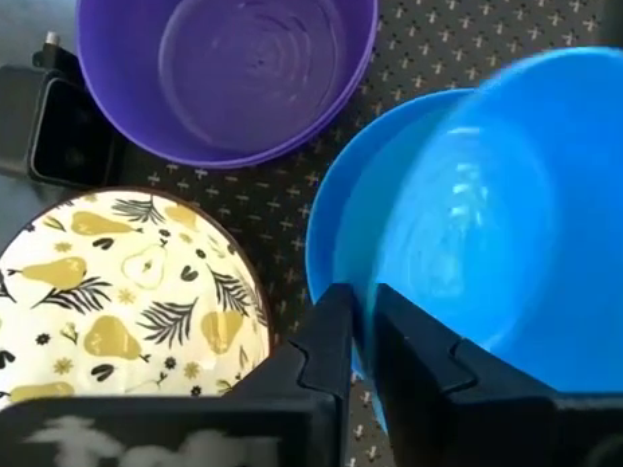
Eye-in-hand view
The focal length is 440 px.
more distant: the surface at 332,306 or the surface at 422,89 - The surface at 422,89.
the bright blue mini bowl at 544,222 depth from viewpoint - 15.0 cm.
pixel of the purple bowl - 230,59
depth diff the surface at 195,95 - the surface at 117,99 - 3.3 cm.
